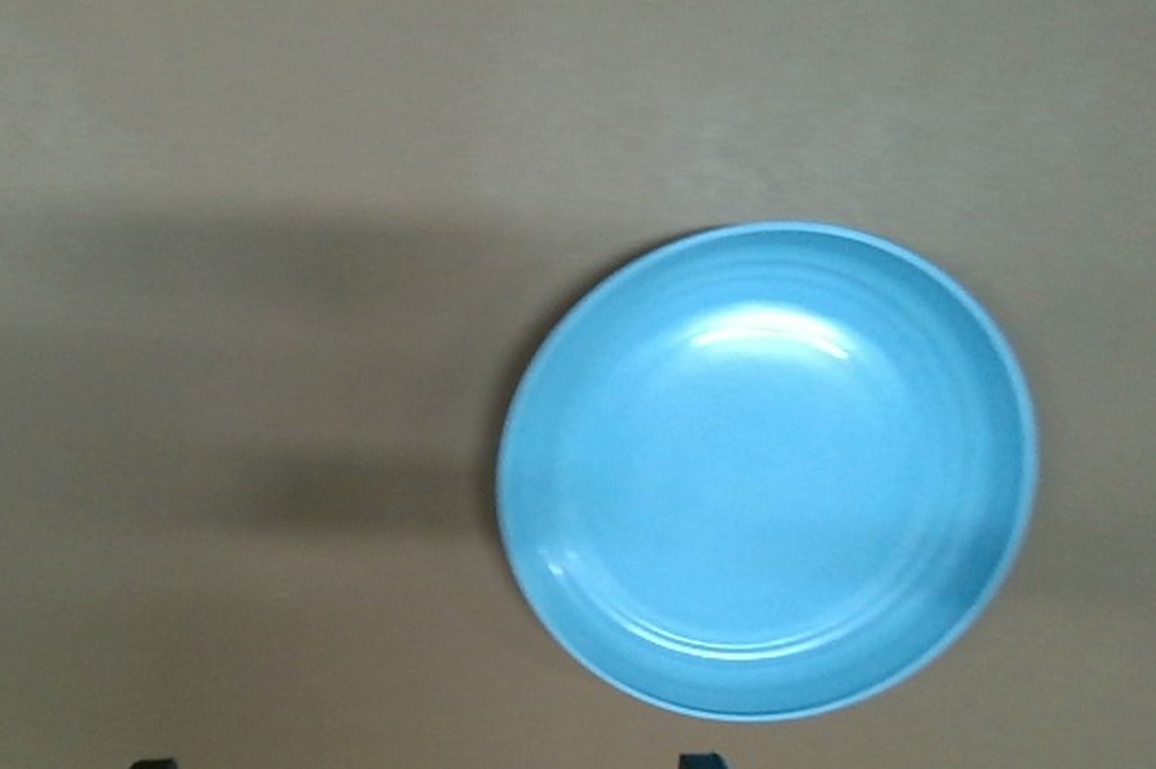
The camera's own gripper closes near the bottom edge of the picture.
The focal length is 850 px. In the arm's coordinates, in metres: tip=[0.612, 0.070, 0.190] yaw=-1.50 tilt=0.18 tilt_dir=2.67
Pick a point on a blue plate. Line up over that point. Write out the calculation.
Blue plate: at (768, 462)
Going straight down, the gripper lands at: (495, 499)
Offset right in the image ≈ 0.106 m
Offset up in the image ≈ 0.011 m
Image right, in the arm's axes = (cos(yaw), sin(yaw)) = (cos(-1.50), sin(-1.50)) = (0.071, -0.997)
Image up, in the arm's axes = (-sin(yaw), cos(yaw)) = (0.997, 0.071)
Move = offset right × image right + offset up × image up = 0.106 × (0.071, -0.997) + 0.011 × (0.997, 0.071) = (0.018, -0.105) m
New position = tip + move = (0.612, 0.070) + (0.018, -0.105) = (0.630, -0.035) m
Distance to move = √(0.018² + (-0.105)²) = 0.107 m
Lined up before the move (within 0.02 m)? 0.107 ≥ 0.02, so no
